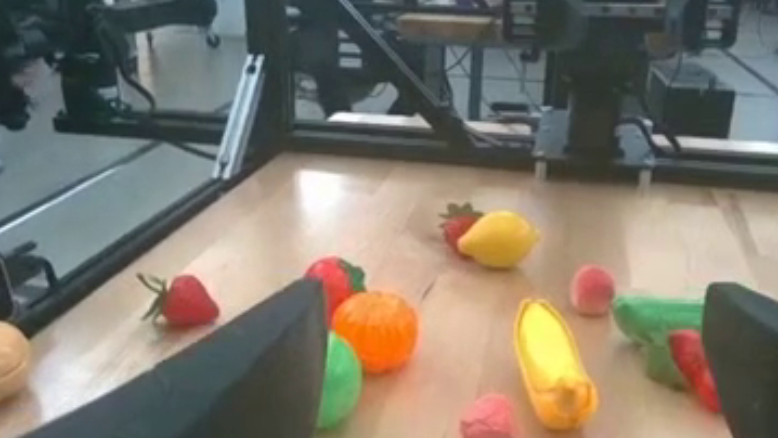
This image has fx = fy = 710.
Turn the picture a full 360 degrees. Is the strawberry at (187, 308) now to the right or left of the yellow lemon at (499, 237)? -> left
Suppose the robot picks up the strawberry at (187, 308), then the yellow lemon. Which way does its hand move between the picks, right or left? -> right
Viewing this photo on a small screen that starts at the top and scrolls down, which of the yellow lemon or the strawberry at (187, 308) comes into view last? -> the strawberry
